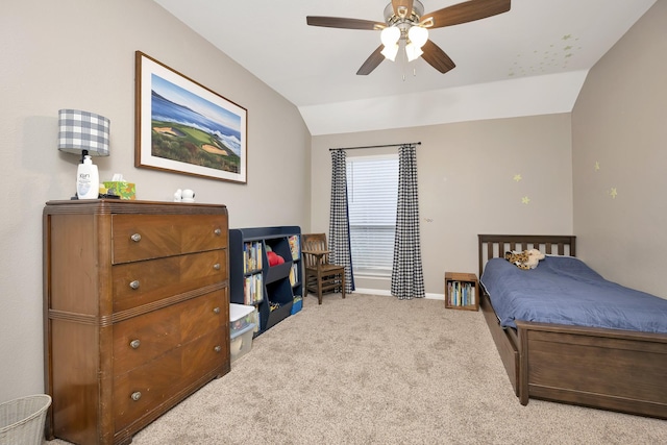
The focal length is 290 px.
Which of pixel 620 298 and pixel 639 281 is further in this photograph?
pixel 639 281

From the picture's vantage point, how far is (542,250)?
3.75 metres

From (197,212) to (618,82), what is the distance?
3795 mm

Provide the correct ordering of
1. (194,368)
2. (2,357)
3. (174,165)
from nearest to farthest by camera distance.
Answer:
(2,357), (194,368), (174,165)

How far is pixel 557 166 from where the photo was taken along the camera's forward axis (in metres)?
3.73

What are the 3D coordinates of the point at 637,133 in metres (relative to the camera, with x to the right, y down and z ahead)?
(2.53, -0.74, 2.44)

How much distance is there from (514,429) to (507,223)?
2.93 meters

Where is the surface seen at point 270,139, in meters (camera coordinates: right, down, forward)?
(-0.78, -1.03, 3.62)

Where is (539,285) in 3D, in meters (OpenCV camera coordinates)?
(1.73, 0.53, 2.47)

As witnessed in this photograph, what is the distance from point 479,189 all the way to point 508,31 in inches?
77.0

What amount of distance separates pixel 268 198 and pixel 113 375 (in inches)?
96.0

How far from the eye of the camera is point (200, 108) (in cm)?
252

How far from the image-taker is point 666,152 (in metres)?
2.12

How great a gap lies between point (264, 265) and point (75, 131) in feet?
6.14

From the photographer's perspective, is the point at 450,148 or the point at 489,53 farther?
the point at 450,148

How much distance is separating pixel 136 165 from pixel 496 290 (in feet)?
10.2

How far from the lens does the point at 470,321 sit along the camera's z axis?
3.21 metres

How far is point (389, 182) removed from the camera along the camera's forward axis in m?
4.42

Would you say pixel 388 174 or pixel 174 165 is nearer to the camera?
pixel 174 165

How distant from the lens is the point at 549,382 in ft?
5.80

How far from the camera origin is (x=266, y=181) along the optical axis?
3.54m

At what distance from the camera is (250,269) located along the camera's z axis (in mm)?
2887

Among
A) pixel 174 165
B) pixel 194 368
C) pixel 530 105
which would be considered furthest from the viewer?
pixel 530 105
